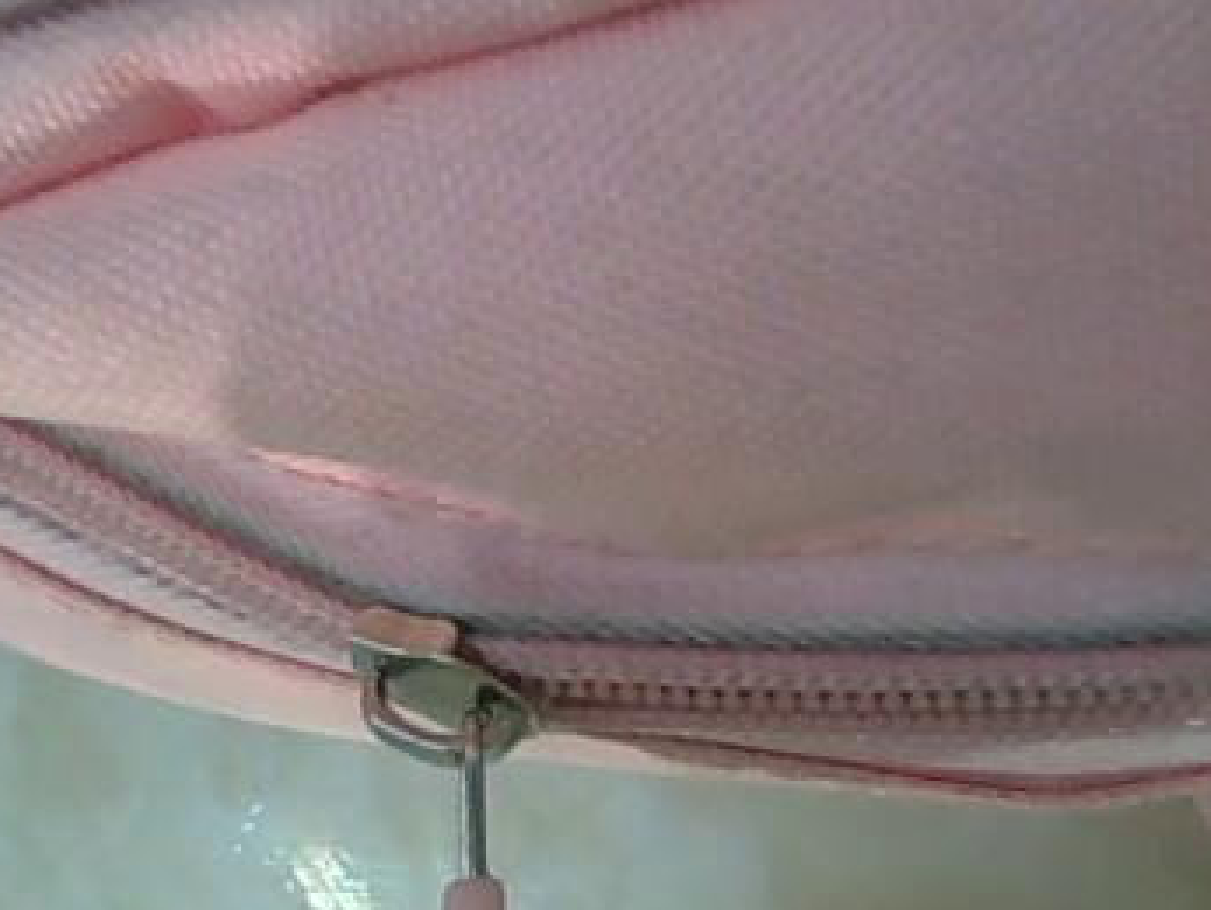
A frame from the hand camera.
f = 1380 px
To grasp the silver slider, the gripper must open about 14 mm.
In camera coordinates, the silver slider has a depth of 95 mm.
